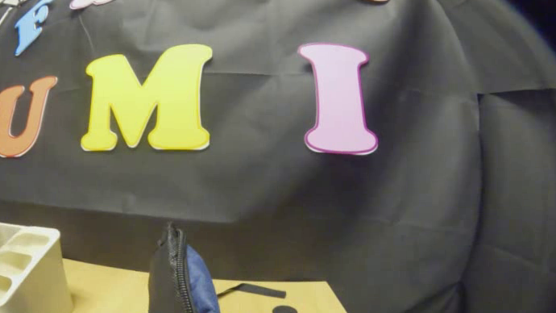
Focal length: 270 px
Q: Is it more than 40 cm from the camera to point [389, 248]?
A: Yes.
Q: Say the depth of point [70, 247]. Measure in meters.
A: 0.488 m.
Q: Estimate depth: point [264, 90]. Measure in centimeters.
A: 59.9 cm.
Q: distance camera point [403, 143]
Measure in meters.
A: 0.591 m.
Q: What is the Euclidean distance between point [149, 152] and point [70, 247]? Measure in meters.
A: 0.390 m.
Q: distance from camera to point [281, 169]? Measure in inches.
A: 22.7 in.
